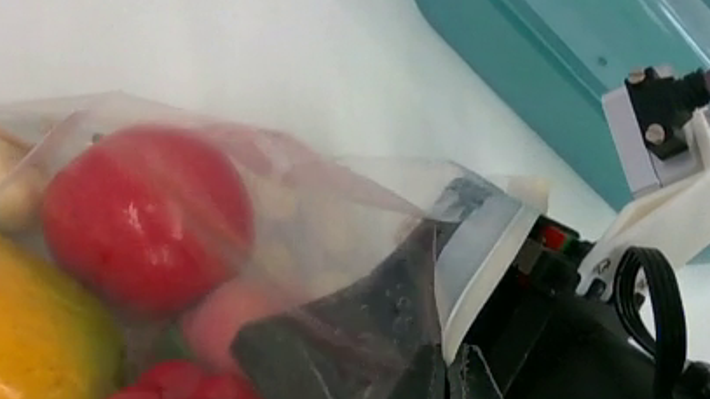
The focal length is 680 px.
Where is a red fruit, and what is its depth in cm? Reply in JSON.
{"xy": [149, 213], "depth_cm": 24.9}
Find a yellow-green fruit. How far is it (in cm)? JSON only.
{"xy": [2, 352], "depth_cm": 22.1}
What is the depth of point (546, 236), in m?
0.197
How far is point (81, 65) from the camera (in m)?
0.319
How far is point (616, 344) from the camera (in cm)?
20.8
